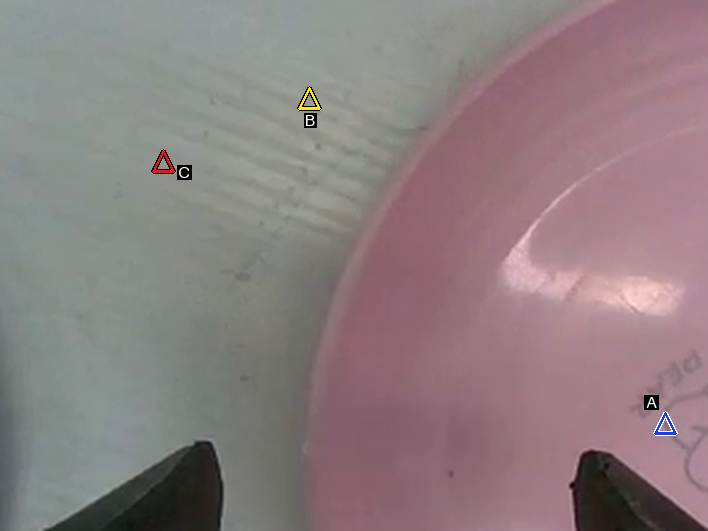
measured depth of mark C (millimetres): 209
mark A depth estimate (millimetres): 212
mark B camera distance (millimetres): 211
